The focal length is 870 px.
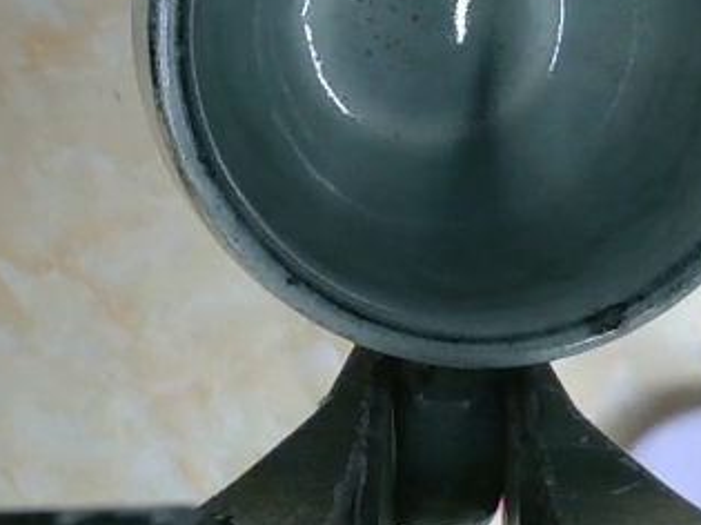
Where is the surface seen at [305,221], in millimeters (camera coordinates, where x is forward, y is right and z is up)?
(112, -5, 5)

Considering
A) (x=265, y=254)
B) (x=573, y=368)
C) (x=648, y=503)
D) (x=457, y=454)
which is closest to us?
(x=648, y=503)

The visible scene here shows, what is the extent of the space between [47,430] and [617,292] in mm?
200

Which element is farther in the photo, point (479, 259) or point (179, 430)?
point (179, 430)

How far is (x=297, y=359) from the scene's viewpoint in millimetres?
252

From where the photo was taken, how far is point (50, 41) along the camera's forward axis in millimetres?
250

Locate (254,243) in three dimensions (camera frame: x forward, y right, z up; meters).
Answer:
(0.101, -0.011, 0.002)

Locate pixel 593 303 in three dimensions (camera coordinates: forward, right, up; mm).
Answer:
(107, 31, -5)

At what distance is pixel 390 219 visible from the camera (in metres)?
0.121

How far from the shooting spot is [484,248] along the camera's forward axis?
0.389 ft

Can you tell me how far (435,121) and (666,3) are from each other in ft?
0.118

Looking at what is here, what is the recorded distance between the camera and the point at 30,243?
256mm

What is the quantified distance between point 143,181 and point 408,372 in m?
0.148

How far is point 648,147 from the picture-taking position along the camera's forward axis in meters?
0.115

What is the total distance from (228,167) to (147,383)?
0.169 meters

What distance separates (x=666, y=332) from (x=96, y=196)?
6.53 inches

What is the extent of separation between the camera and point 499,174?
0.406 ft

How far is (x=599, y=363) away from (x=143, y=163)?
141 millimetres

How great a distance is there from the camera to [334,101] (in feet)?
0.406

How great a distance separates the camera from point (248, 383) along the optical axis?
254 millimetres

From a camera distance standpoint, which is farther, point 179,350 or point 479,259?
point 179,350

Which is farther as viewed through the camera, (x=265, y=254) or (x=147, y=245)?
(x=147, y=245)

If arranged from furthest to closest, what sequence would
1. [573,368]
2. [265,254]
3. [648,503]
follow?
[573,368], [265,254], [648,503]
